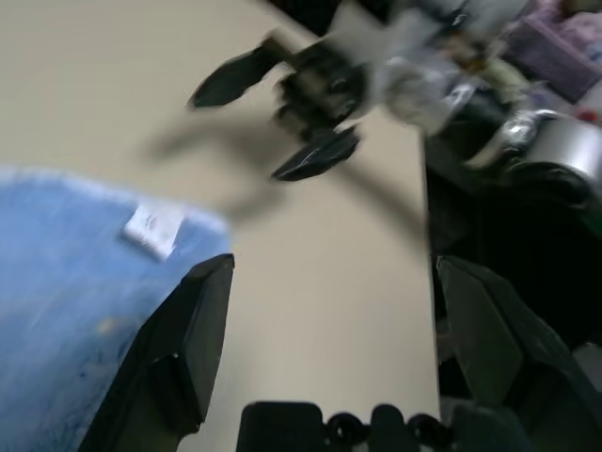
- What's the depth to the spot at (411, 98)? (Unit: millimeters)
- 301 millimeters
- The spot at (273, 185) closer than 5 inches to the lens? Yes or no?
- No
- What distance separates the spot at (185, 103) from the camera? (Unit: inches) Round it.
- 12 inches
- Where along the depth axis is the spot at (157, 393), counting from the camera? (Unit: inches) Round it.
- 3 inches
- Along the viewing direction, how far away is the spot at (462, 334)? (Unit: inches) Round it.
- 4 inches
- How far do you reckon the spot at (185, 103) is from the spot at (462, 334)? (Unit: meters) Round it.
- 0.29 meters
